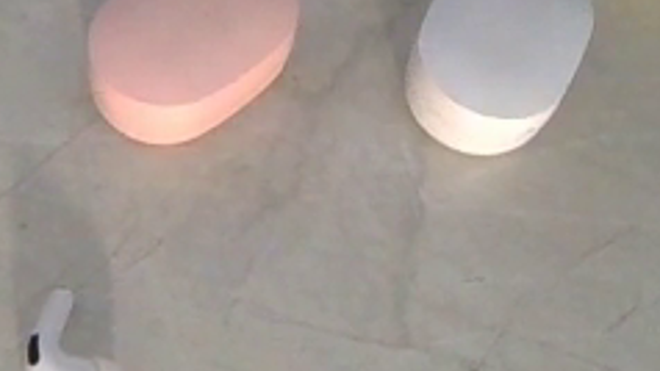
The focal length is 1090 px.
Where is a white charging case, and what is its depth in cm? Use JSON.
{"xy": [500, 51], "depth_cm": 27.5}
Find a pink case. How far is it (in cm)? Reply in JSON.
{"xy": [189, 40], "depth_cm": 27.4}
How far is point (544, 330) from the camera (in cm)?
26.2
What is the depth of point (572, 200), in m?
0.283
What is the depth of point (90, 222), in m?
0.271
